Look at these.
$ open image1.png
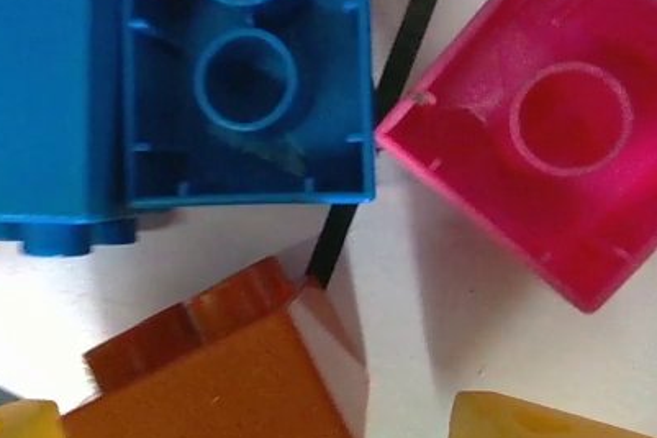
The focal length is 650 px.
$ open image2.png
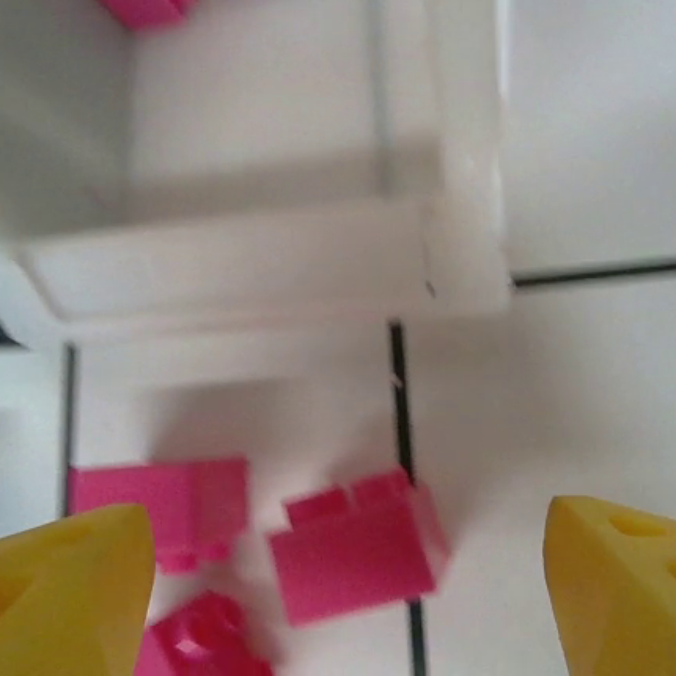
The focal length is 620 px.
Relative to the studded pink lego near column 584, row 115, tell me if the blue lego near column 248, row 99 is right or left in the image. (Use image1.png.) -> left
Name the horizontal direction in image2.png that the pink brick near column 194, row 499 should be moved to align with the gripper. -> right
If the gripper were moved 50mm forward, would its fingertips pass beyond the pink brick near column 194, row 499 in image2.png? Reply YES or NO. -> YES
